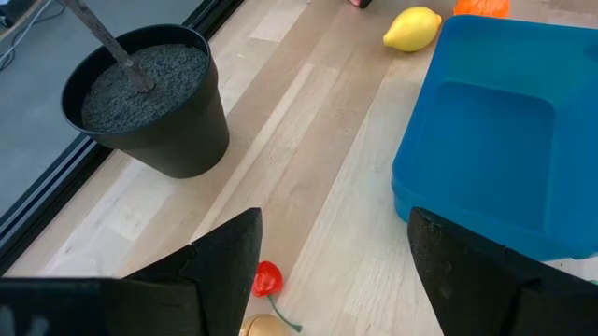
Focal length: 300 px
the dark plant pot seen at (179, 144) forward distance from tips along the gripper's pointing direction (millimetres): 137
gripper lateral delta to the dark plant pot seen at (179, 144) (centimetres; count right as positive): -10.8
